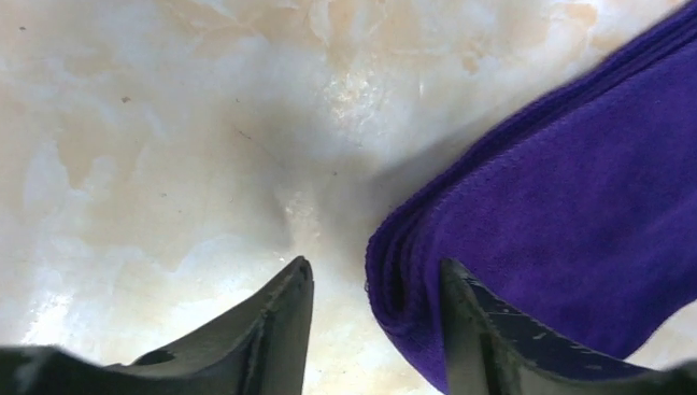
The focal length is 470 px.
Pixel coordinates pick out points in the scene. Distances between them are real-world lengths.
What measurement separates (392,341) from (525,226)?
0.225ft

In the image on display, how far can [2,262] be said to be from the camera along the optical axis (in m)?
0.13

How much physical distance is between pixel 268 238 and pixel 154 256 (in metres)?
0.04

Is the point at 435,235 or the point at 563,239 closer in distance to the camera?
the point at 435,235

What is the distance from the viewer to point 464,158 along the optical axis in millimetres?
165

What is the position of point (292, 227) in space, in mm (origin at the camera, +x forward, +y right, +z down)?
(156, -19, 10)

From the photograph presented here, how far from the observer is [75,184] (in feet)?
0.42

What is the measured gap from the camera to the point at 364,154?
153mm

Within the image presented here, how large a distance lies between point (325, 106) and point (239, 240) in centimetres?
5.1

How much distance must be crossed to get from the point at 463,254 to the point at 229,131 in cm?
9.4

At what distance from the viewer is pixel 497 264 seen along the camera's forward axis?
0.592ft

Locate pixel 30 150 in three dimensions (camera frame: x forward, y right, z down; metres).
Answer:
(0.122, -0.081, -0.012)

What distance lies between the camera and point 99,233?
0.449 ft

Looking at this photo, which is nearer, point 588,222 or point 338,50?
point 338,50

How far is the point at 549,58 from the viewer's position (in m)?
0.16

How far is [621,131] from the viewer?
0.17 m

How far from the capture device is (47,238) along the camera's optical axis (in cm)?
13.3

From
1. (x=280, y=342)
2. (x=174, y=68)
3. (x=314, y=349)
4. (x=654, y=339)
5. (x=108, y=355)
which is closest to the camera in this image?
(x=280, y=342)

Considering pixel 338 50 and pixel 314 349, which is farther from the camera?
pixel 314 349

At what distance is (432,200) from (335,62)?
0.06 m

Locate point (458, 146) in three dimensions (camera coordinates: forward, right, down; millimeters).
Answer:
(164, 39, -18)

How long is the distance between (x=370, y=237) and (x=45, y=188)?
9.9cm

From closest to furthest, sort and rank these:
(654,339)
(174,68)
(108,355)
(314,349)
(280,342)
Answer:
(280,342), (174,68), (108,355), (314,349), (654,339)
